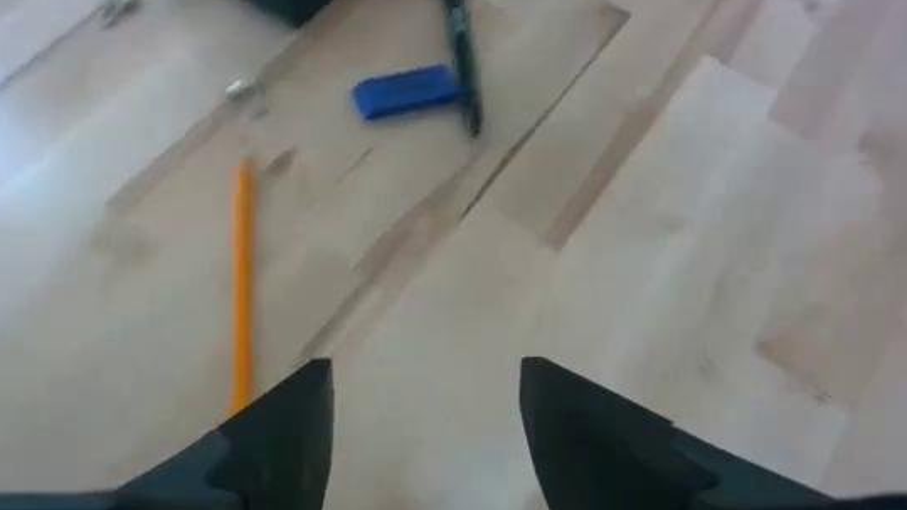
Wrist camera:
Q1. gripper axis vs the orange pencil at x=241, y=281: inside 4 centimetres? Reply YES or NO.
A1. NO

